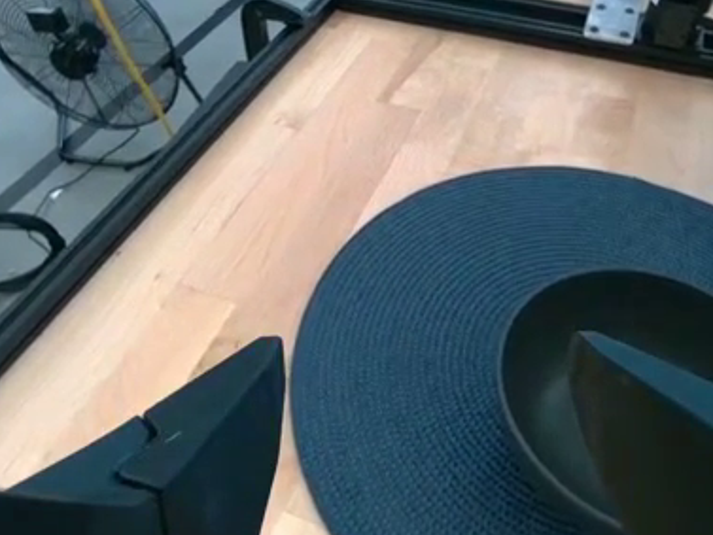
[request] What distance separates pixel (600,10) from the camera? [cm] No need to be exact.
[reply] around 64 cm
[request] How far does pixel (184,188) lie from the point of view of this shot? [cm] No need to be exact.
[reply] around 51 cm
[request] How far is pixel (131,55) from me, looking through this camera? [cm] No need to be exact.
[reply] around 168 cm
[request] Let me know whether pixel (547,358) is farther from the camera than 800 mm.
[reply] no
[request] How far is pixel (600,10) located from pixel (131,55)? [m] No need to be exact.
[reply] around 1.40 m
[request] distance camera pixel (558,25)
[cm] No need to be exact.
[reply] around 64 cm
